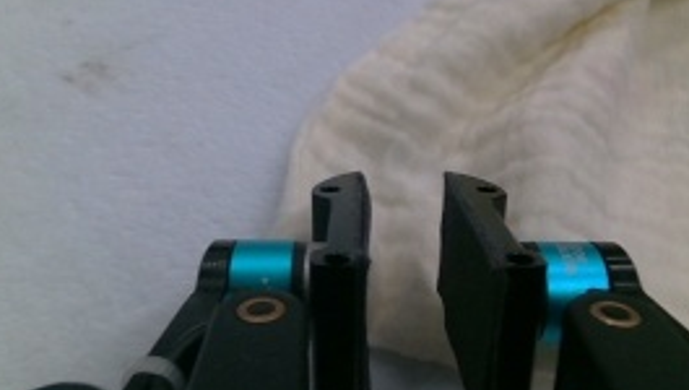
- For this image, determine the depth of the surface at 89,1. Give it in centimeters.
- 15.2 centimeters
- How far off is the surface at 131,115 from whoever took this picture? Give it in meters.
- 0.133 meters
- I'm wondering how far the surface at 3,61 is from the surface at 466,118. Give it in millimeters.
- 114 millimeters
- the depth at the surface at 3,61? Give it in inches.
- 5.5 inches
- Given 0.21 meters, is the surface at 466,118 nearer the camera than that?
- yes
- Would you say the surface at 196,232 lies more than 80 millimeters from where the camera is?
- yes
